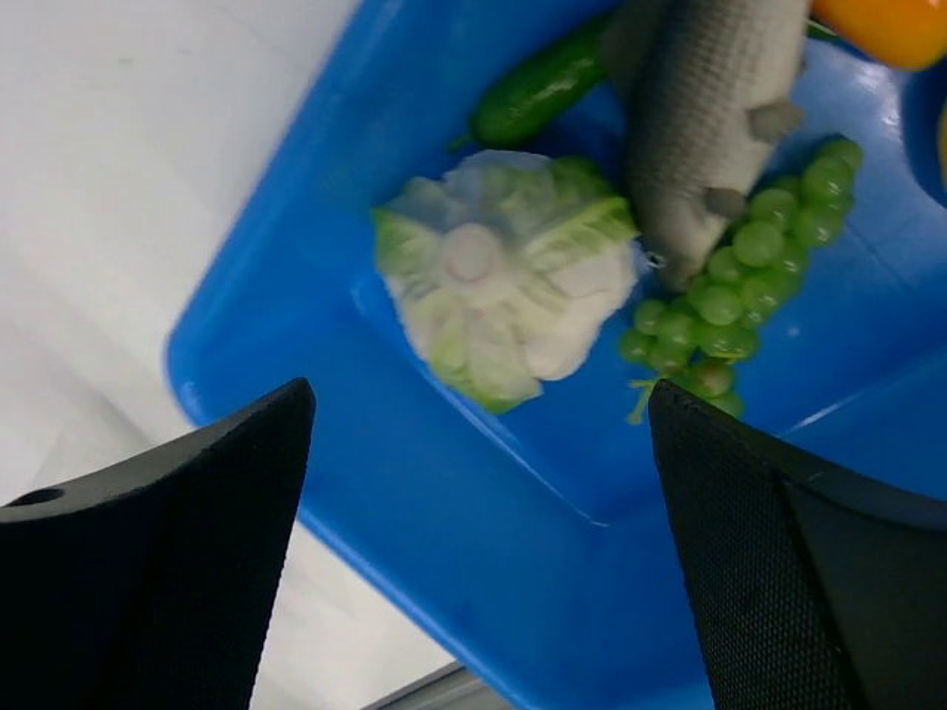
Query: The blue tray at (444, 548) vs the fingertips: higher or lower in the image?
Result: lower
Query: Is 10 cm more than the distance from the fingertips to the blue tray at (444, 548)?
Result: no
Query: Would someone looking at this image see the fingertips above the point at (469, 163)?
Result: no
